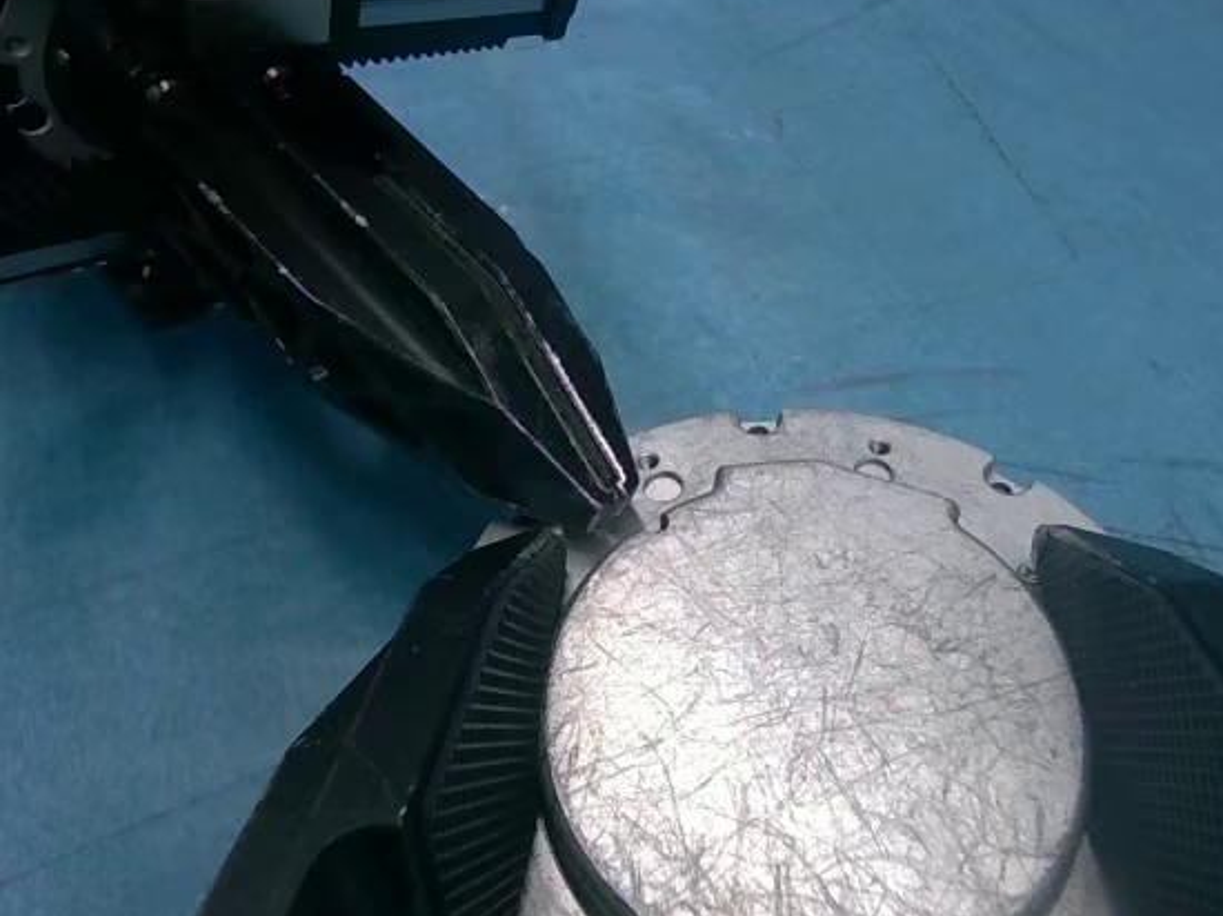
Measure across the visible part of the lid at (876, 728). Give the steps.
Real span ≈ 5.3 cm
Opposite edges: (545, 728), (1079, 728)
Span in pixels = 1079 − 545 = 534 px
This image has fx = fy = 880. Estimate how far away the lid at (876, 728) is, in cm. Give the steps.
Distance from the camera = focal length × real span / span in pixels = 880 × 5.3 / 534 = 8.7 cm
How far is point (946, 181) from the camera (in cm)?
19.4
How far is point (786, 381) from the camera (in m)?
0.159
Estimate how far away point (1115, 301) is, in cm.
17.7
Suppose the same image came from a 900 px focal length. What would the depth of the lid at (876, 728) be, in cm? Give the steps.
Distance from the camera = focal length × real span / span in pixels = 900 × 5.3 / 534 = 8.9 cm
